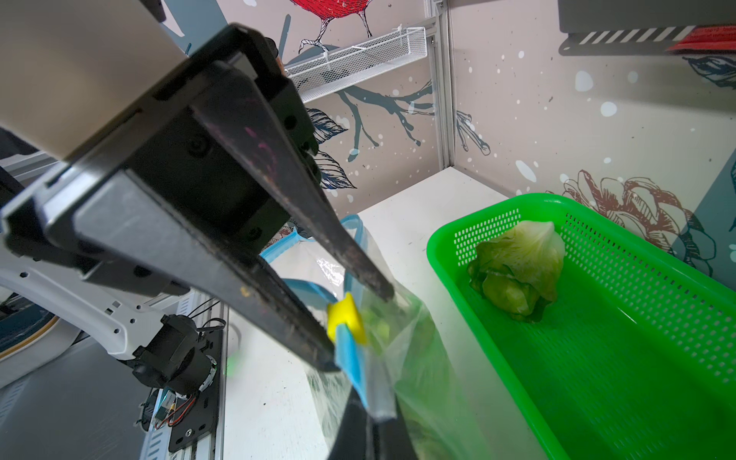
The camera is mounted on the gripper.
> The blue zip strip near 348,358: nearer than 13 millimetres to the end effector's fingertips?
Nope
